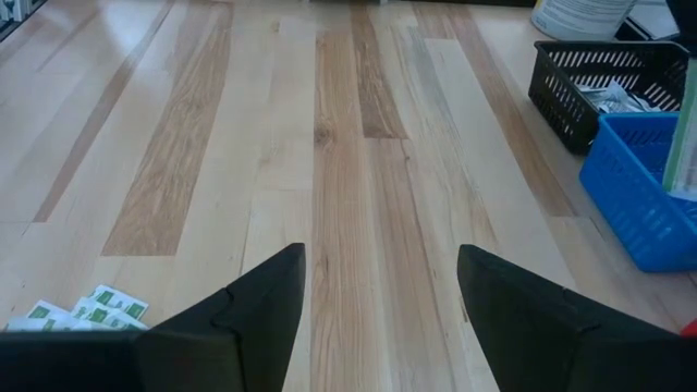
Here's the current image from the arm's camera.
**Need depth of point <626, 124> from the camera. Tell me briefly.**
Its depth is about 10.4 inches.

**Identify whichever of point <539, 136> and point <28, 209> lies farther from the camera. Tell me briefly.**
Point <539, 136> is further away.

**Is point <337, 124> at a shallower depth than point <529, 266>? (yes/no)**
No.

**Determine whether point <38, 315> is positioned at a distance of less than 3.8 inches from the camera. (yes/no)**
No.

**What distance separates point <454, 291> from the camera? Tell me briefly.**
Roughly 8.9 inches from the viewpoint.

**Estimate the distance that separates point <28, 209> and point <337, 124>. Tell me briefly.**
Around 9.3 inches, point to point.

